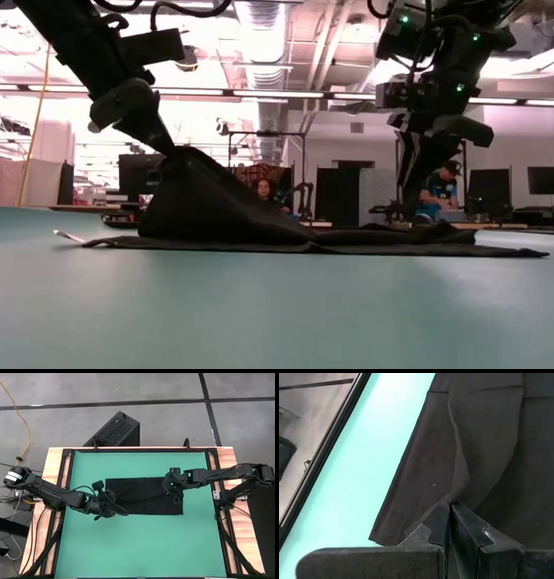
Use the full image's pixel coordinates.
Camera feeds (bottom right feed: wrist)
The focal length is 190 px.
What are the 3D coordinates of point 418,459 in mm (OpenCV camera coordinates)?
(3, -23, 256)

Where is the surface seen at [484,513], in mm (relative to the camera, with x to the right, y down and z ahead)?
(70, 38, 184)

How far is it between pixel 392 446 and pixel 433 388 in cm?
11.1

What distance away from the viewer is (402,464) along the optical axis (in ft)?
0.89

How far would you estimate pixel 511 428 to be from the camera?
0.650 feet

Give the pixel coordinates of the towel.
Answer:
[456,489]

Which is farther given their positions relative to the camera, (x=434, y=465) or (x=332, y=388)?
(x=332, y=388)

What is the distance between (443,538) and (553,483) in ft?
0.52

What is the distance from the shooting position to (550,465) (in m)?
0.17

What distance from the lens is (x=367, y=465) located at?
1.040 ft

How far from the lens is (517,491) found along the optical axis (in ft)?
0.58

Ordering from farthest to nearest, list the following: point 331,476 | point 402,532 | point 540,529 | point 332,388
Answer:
point 332,388 → point 331,476 → point 402,532 → point 540,529

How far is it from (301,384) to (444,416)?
3752 mm

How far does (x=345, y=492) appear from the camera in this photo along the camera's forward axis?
323 millimetres

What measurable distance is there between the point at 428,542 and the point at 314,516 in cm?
34.6

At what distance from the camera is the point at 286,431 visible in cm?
284.3

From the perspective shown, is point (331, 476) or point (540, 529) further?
point (331, 476)

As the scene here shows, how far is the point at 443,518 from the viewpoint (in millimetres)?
80
